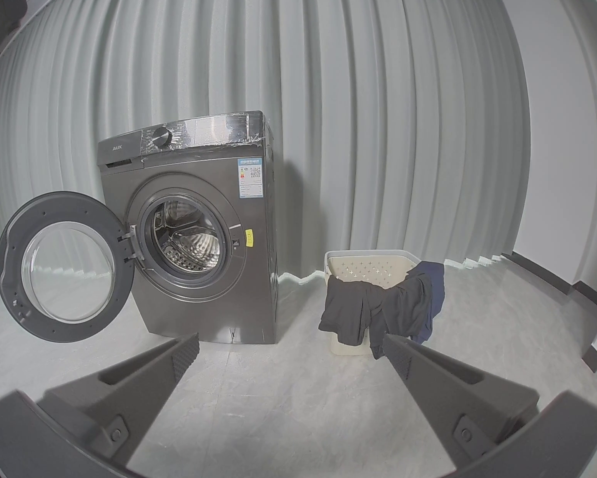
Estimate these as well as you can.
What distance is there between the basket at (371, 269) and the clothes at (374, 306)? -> 29.9 cm
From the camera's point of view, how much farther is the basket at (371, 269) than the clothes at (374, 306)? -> 27.7 cm
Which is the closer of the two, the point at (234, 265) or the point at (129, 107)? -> The point at (234, 265)
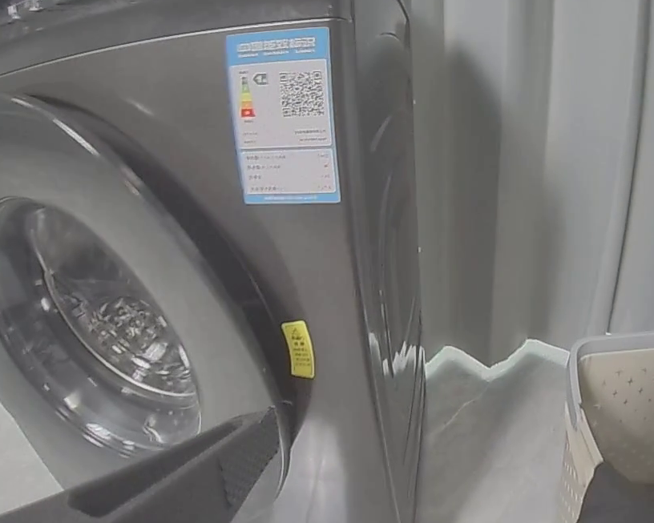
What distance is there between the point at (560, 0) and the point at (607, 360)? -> 66.3 cm
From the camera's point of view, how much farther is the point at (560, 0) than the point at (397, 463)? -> 17.6 cm
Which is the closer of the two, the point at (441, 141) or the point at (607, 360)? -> The point at (607, 360)
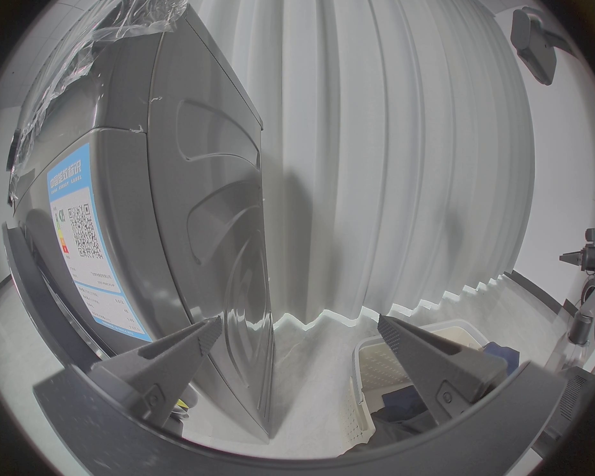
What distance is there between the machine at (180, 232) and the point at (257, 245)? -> 25.9 cm
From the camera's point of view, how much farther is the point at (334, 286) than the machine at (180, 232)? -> 67.3 cm
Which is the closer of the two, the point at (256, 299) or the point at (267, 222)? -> The point at (256, 299)
